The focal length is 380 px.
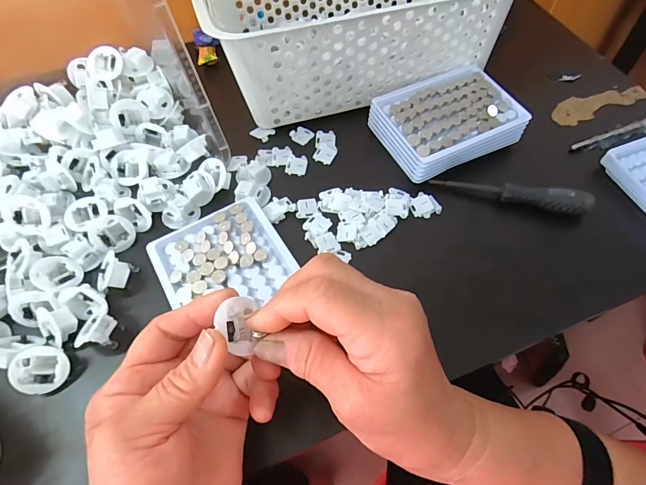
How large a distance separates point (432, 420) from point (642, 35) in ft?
2.788

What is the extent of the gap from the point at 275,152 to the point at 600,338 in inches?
49.59

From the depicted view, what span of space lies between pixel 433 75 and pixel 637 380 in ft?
3.615

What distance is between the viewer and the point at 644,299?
3.504 ft

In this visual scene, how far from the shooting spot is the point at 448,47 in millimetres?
376

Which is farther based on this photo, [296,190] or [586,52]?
[586,52]

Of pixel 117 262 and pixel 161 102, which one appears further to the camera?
pixel 161 102

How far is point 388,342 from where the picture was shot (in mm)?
171

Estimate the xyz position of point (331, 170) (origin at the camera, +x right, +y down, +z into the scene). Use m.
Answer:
(0.010, -0.072, 0.381)

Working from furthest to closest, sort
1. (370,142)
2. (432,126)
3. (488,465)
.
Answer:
(370,142)
(432,126)
(488,465)

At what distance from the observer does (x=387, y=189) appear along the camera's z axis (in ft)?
1.180

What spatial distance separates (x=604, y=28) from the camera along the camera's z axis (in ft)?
2.333

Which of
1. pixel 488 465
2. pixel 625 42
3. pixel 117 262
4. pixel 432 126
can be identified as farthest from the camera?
pixel 625 42

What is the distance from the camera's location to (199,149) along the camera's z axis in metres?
0.381

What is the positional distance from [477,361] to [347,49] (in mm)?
289

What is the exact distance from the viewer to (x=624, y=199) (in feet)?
1.110

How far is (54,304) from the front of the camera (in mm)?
310

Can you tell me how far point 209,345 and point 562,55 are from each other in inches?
19.56

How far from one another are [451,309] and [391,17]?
258 millimetres

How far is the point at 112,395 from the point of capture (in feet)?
0.685

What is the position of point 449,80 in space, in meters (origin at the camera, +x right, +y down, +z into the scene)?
(0.133, -0.168, 0.384)

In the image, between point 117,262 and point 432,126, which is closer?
point 117,262

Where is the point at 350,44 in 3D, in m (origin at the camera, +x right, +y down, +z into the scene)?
(0.027, -0.180, 0.345)
